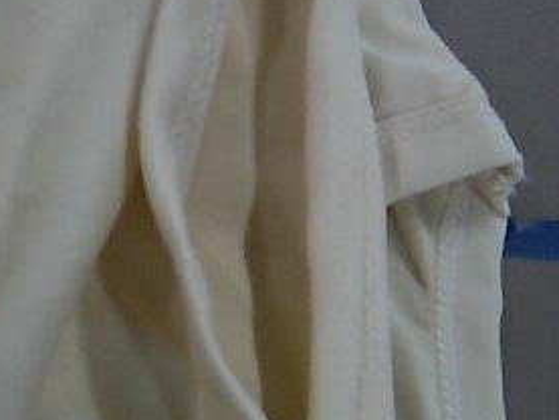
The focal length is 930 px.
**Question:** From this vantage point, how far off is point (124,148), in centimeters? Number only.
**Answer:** 17.6

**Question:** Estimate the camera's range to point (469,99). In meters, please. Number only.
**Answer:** 0.211

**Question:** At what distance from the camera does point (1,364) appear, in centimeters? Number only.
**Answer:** 15.9

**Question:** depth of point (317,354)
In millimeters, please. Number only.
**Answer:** 175

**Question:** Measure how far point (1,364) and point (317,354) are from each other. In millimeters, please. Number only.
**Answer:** 57

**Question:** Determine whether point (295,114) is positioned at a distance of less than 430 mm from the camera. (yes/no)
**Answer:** Yes

